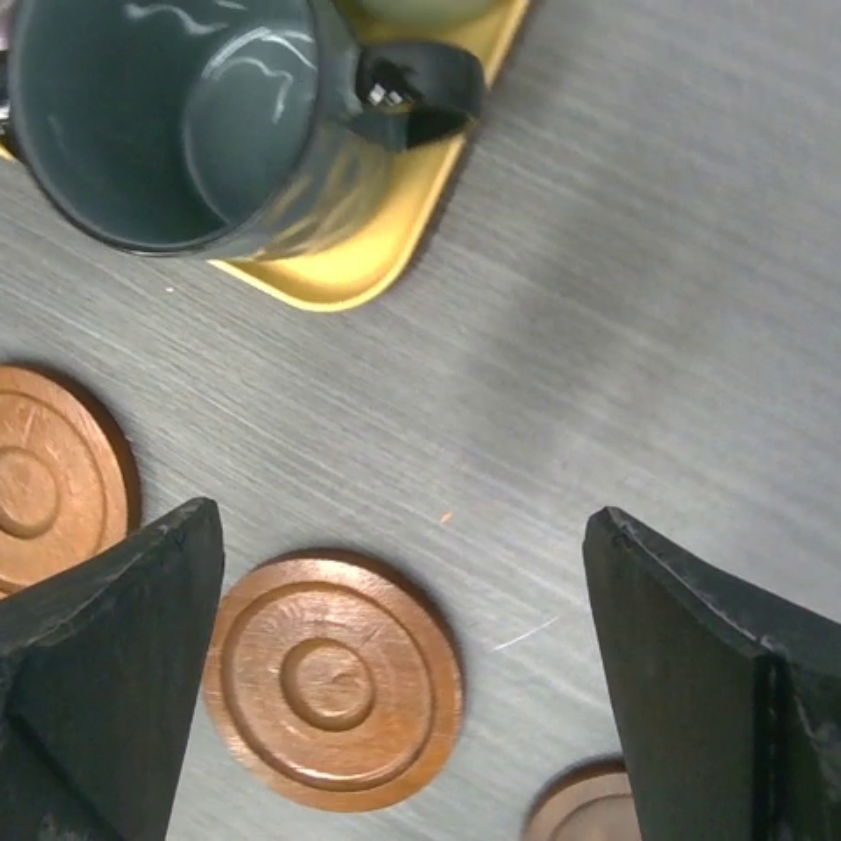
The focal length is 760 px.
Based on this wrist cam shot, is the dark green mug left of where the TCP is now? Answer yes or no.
Yes.
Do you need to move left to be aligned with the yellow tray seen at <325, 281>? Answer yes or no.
Yes.
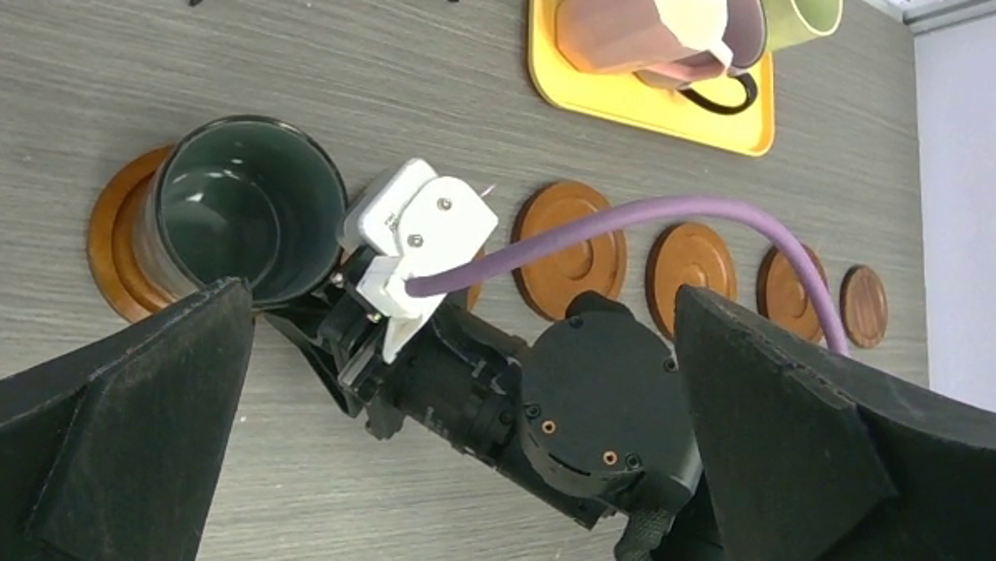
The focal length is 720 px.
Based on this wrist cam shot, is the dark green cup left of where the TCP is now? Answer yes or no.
Yes.
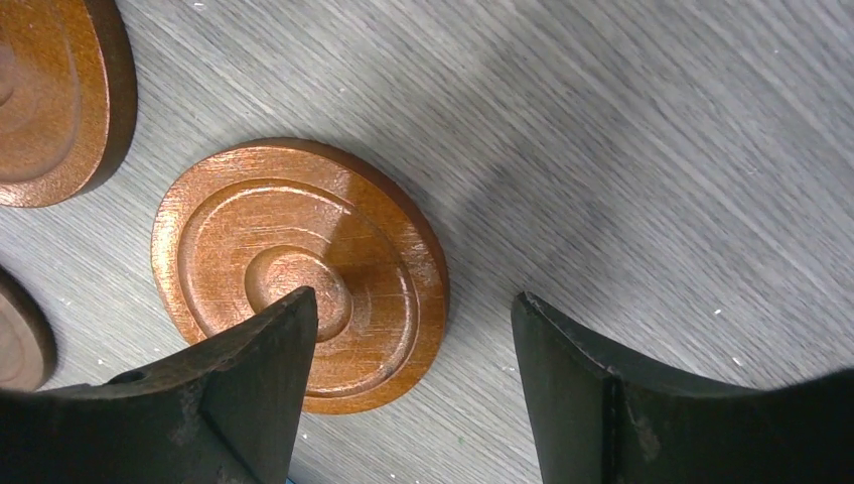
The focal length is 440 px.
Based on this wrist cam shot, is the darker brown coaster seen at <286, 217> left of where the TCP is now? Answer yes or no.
Yes.
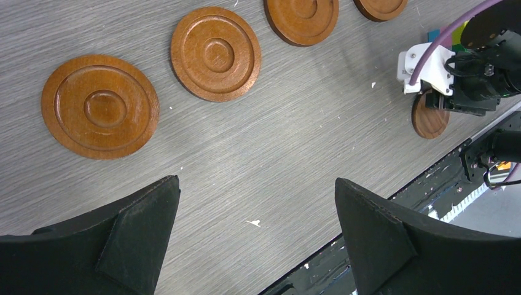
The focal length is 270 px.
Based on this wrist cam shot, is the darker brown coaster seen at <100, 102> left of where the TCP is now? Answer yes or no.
Yes.
